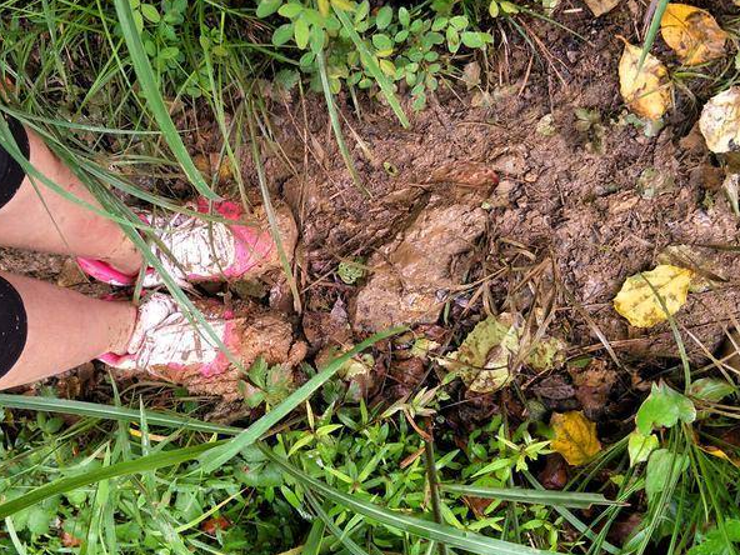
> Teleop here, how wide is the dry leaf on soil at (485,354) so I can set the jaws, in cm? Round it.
6 cm
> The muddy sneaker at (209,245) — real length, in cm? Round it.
24 cm
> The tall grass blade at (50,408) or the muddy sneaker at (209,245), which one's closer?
The tall grass blade
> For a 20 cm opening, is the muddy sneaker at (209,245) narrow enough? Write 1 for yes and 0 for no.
1
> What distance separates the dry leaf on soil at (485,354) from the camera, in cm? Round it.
72 cm
